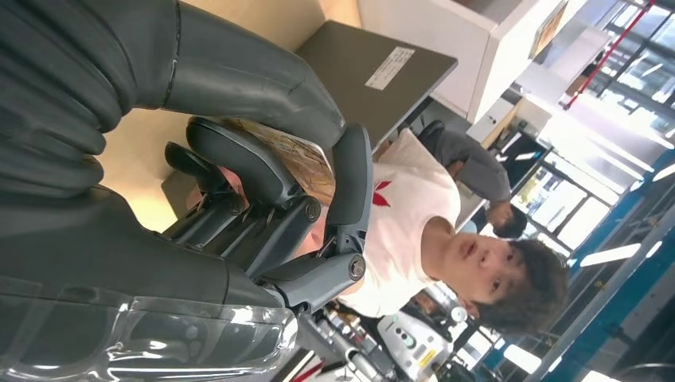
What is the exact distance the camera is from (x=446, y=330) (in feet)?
6.22

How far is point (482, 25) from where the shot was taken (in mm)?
456

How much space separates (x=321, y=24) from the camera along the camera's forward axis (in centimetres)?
54.5

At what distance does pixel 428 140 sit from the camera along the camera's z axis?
2530mm

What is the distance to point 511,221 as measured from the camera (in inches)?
80.27
